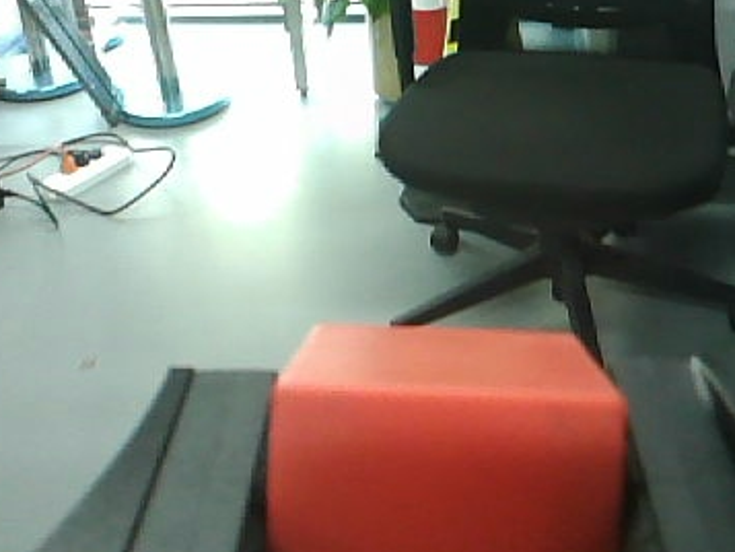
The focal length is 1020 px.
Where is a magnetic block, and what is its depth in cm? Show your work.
Pixel: (445, 476)
Endpoints: (268, 503), (620, 503)
Size in the image = 620 - 268 = 352 px
Physical size ≈ 3.0 cm
Depth = focal length × physical size / size in the image = 1020 × 3.0 / 352 = 8.7 cm
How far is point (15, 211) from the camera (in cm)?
222.6
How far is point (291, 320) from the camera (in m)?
1.809
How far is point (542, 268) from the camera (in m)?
1.684
